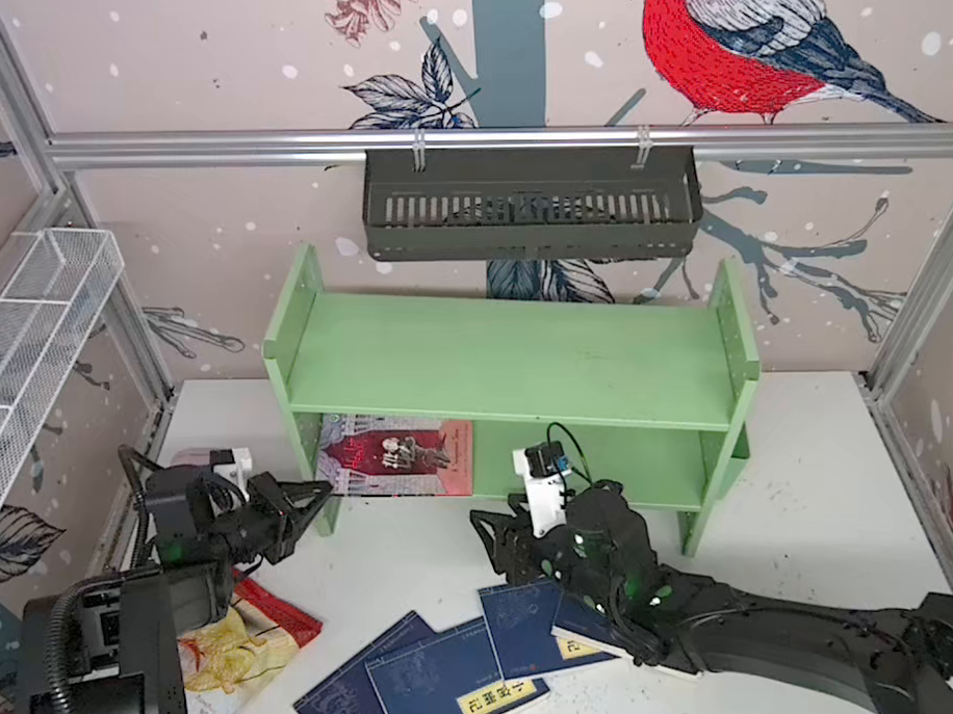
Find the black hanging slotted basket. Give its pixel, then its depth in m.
(420, 202), 0.953 m
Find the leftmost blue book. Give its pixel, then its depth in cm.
(344, 712), 87.6 cm
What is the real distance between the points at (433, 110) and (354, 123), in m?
0.10
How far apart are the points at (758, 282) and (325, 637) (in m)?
0.81
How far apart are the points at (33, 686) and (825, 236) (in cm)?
107.5
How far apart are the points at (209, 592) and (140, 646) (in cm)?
20.7
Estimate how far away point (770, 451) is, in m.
1.13
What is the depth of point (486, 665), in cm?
90.3
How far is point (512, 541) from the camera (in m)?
0.75
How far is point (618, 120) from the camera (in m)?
0.96
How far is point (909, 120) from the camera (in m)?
0.94
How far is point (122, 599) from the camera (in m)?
0.52
